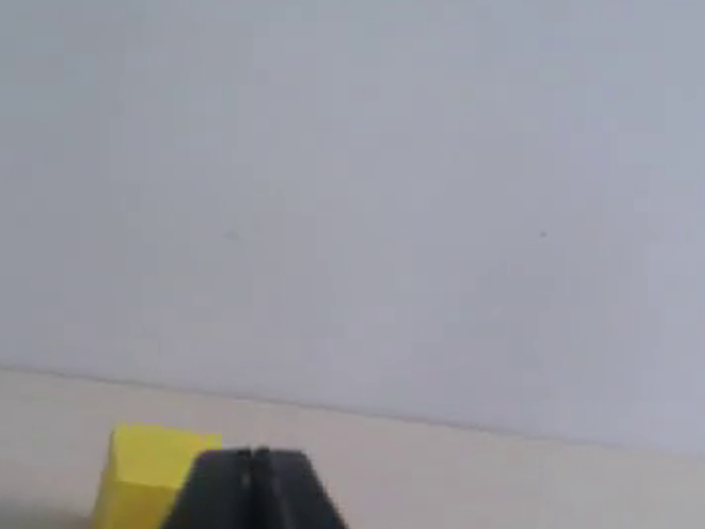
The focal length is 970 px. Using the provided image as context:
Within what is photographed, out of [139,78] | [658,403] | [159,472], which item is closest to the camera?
[159,472]

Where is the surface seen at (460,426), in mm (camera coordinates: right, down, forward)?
(79, 121, 740)

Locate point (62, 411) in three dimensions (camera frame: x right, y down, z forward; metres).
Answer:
(-0.190, 0.097, 0.626)

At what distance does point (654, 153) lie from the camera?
686 mm

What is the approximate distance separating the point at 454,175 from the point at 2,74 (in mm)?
297

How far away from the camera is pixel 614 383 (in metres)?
0.747

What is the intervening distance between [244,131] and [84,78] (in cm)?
10.5

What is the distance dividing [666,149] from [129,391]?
40.2 cm

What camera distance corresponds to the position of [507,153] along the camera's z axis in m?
0.663

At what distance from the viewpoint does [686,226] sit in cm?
71.1

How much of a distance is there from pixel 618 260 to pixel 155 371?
334 mm

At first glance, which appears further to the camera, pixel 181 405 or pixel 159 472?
pixel 181 405

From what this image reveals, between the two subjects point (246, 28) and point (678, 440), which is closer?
point (246, 28)

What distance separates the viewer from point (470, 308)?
70.1 centimetres

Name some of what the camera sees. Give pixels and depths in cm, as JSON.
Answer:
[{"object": "yellow cube", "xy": [139, 496], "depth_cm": 46.1}]

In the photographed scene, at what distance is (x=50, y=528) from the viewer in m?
0.506

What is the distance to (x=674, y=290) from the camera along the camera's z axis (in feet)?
2.385

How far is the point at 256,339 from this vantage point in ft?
2.228
